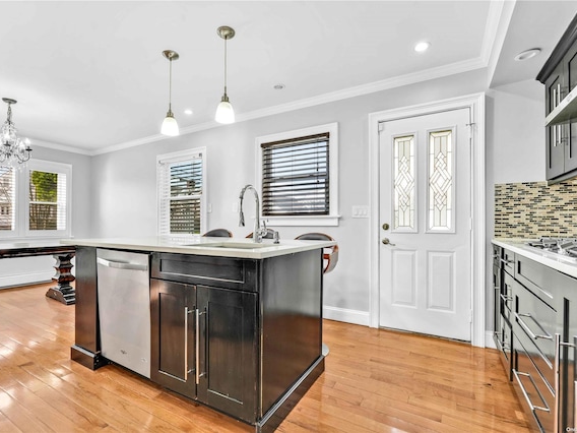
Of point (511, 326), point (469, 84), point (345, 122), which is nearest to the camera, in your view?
point (511, 326)

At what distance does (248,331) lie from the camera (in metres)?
1.48

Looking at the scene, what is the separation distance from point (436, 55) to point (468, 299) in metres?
2.19

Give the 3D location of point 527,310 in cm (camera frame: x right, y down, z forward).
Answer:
(121, 48, 159)

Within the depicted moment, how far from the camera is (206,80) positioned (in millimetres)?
3182

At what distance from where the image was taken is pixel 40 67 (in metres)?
2.82

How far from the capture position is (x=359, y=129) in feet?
10.9

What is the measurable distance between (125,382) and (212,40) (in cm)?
265

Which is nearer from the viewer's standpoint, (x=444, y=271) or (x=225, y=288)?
(x=225, y=288)

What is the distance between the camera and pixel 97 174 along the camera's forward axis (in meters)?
5.95

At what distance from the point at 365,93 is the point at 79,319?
3373 millimetres

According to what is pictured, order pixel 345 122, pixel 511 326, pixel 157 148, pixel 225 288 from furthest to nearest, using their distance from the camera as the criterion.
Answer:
pixel 157 148, pixel 345 122, pixel 511 326, pixel 225 288

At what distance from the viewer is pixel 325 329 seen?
3.14m

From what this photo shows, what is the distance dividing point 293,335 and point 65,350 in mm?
2083

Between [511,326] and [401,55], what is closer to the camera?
[511,326]

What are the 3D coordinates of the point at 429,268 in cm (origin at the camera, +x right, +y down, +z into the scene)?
(135, 50, 297)

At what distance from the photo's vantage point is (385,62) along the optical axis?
2.84 meters

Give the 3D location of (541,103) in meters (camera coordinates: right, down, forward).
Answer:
(2.10, -0.94, 2.60)

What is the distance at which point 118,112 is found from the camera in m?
4.04

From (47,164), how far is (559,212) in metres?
7.21

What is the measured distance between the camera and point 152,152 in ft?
16.9

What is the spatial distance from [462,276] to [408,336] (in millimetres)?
753
